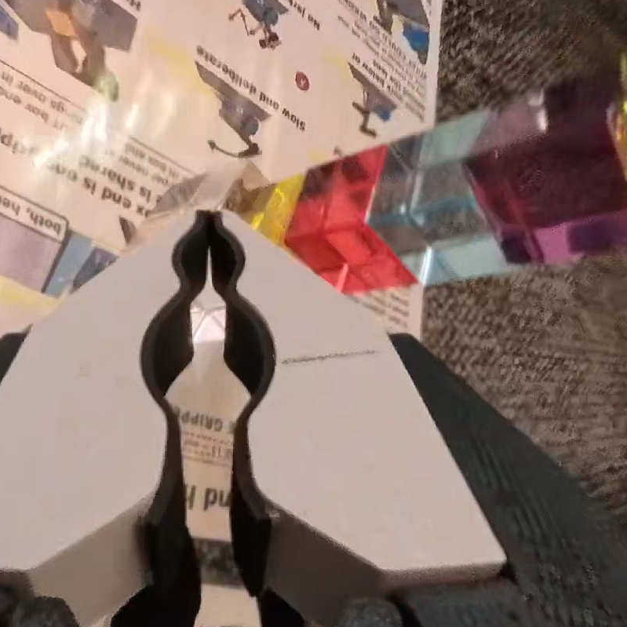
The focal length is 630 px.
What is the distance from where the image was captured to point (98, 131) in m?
0.186

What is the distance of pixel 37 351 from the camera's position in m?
0.088

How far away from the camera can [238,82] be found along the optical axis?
0.782 ft

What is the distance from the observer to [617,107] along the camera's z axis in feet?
0.349

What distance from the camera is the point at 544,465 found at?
3.24 inches

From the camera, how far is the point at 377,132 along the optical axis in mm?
310

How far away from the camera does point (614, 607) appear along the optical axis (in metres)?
0.068

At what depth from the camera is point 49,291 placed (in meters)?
0.168
